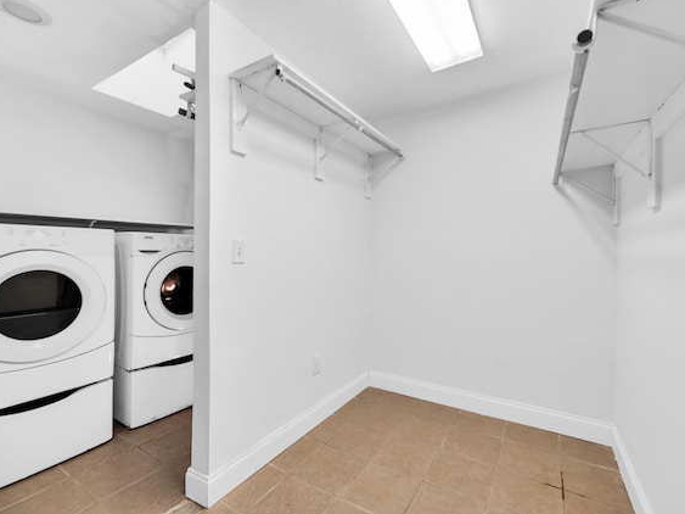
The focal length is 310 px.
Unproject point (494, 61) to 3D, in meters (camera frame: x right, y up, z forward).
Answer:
(0.92, 1.18, 1.86)

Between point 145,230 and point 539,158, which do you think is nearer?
point 539,158

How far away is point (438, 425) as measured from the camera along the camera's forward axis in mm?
2049

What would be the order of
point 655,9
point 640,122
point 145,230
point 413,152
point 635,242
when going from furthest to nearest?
point 145,230 > point 413,152 > point 635,242 > point 640,122 > point 655,9

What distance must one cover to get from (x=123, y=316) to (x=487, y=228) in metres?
2.52

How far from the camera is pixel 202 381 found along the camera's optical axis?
56.6 inches

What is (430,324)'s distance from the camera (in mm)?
2417

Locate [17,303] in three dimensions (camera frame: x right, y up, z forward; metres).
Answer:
(-1.66, -0.24, 1.68)

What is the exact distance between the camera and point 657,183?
1219mm

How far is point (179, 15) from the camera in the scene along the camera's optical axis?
152 centimetres

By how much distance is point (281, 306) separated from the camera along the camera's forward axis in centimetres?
182

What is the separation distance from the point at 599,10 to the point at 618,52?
240 millimetres

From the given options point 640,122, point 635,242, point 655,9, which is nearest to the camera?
point 655,9

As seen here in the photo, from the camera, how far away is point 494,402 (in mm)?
2149

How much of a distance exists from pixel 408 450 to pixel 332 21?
2339mm

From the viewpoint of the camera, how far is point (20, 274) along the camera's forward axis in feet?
5.49

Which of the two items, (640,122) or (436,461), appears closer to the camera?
(640,122)

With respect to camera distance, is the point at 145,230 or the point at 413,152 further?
the point at 145,230

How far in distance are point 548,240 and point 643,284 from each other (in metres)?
0.65

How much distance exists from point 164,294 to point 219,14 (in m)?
1.72

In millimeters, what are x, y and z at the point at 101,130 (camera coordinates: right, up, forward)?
(-2025, 1061, 2732)

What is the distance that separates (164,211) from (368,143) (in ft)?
7.16

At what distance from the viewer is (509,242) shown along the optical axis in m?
2.12
